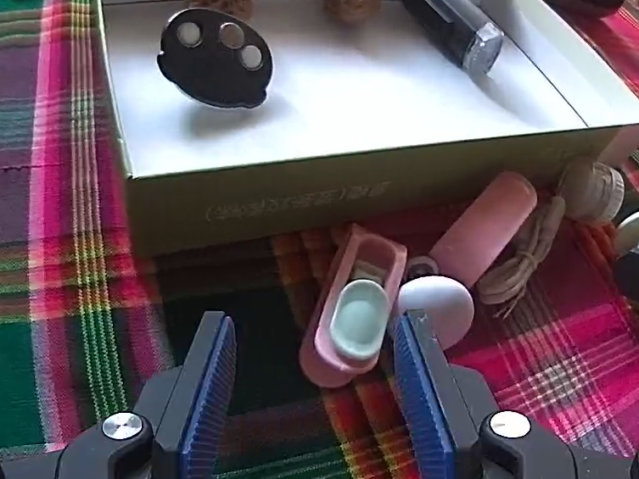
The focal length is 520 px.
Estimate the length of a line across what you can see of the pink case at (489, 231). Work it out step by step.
Actual size: about 1.8 cm
Edges: (465, 210), (506, 245)
Apparent size = sqrt((506 - 465)^2 + (245 - 210)^2) = 54 px
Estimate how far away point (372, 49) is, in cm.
25.0
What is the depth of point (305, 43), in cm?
24.0
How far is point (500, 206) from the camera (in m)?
0.168
